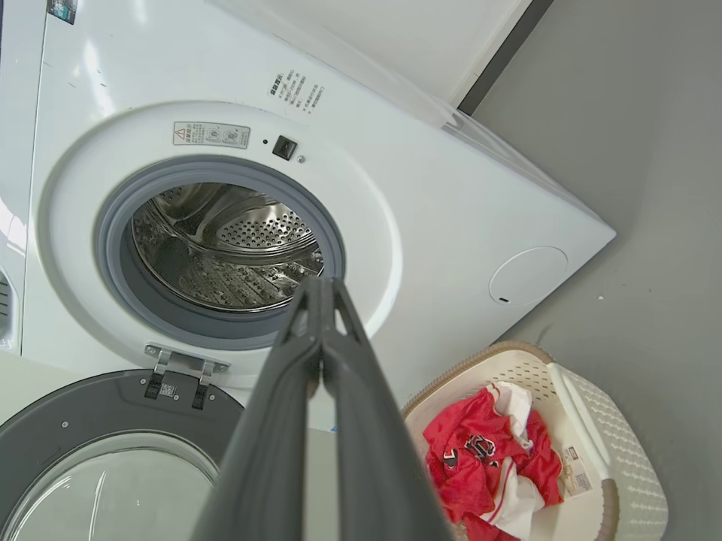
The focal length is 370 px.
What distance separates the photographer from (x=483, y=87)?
97.6 centimetres

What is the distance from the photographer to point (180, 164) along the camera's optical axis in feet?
1.321

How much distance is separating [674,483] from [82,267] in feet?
2.486

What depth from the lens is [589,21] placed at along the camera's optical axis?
30.04 inches

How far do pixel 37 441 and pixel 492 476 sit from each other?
61.2 cm

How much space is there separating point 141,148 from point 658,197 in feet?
2.178

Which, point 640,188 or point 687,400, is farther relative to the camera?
point 640,188

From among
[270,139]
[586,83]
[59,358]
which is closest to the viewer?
[270,139]

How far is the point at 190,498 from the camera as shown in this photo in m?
0.512

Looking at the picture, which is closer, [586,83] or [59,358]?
[59,358]

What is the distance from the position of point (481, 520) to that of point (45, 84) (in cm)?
73.0

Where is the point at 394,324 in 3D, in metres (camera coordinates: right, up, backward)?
(0.049, -0.084, -0.597)

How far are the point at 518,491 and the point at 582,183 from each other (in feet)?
1.583

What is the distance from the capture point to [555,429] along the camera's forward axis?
55.1cm

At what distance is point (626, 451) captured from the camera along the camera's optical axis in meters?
0.399

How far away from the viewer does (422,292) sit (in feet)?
1.838

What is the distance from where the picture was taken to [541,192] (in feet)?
1.584

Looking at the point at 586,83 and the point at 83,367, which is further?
the point at 586,83

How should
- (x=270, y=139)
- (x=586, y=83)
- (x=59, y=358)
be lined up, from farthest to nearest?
(x=586, y=83) → (x=59, y=358) → (x=270, y=139)

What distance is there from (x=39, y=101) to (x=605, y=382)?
73.6 centimetres

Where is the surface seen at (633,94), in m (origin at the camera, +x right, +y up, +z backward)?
(0.427, 0.279, -0.631)

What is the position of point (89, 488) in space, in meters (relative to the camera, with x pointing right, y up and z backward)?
(-0.362, -0.294, -0.455)

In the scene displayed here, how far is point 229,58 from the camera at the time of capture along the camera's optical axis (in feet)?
1.084
